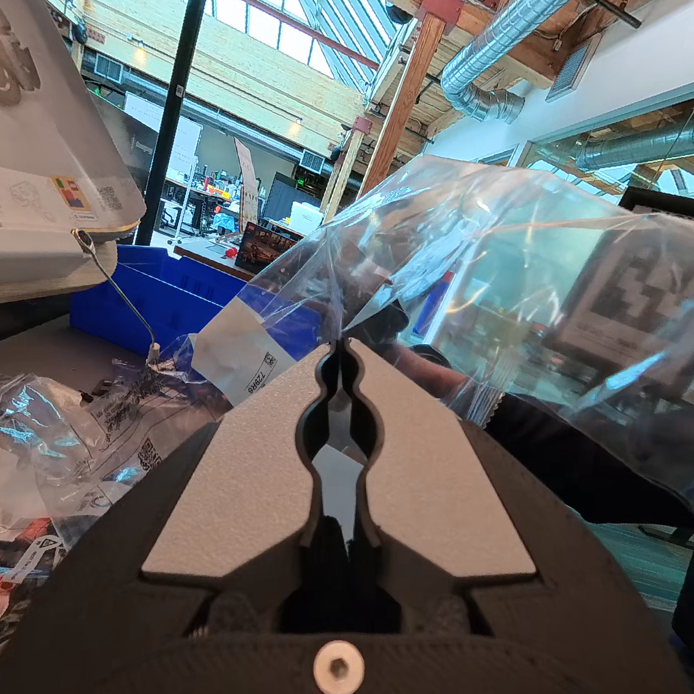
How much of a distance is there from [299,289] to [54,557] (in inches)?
7.61

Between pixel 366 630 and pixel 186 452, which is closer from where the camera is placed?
pixel 186 452

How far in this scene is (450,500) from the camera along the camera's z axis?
7.3 cm

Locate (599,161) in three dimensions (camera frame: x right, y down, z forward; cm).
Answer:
(226.9, -164.0, 389.8)

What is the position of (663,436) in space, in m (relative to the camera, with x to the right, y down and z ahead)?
(0.120, 0.035, 0.155)

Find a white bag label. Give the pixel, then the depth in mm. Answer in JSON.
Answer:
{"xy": [248, 363], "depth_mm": 168}

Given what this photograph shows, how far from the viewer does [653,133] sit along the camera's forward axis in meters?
3.497

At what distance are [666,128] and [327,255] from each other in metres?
4.387

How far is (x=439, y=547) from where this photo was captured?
6.5 centimetres

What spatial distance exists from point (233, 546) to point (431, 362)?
0.121 meters

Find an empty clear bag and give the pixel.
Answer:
(540, 320)

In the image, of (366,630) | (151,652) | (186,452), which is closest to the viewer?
(151,652)

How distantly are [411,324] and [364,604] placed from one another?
190 mm

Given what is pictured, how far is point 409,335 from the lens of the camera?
16.5 cm

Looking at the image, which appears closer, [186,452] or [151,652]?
[151,652]

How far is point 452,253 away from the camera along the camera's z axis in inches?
6.56

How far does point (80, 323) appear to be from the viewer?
510 mm

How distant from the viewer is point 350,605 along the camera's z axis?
24.4 cm

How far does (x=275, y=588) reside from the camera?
66 millimetres
